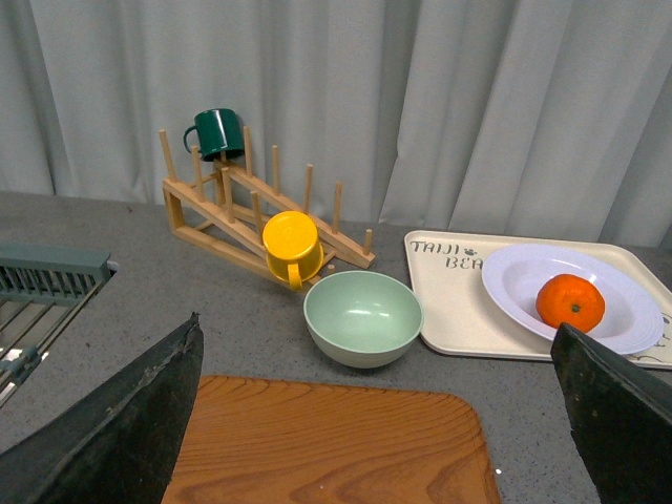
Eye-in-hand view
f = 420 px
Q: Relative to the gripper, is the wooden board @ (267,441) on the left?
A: Yes
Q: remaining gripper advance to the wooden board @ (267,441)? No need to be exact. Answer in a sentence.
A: The forward offset of the wooden board @ (267,441) from the gripper's fingertips along the tool axis is 17 centimeters.
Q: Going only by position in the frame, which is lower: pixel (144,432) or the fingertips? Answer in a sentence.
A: Pixel (144,432) is lower in the frame.
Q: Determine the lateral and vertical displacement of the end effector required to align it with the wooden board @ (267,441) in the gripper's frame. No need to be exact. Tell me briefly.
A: Shift 7 centimeters left and 27 centimeters down.
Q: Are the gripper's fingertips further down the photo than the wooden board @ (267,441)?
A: No.
